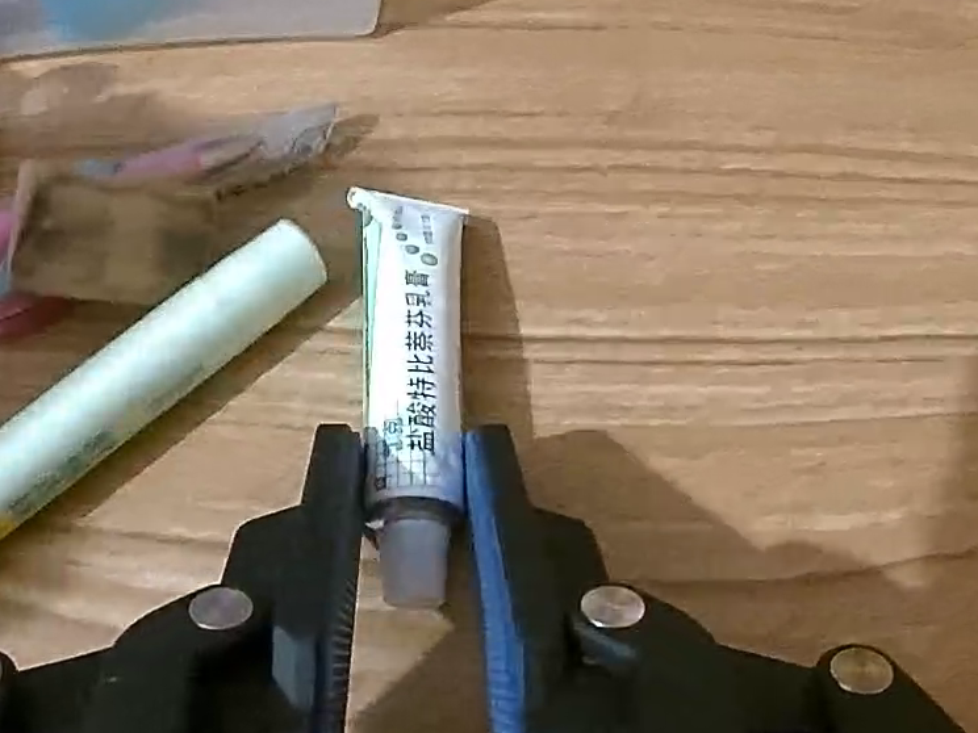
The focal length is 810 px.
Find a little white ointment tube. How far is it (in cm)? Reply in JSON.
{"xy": [416, 355], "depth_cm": 13.3}
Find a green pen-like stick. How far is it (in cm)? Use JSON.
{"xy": [91, 421], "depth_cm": 13.2}
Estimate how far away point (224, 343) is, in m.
0.144
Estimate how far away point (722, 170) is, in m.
0.175
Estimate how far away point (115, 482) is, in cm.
13.6
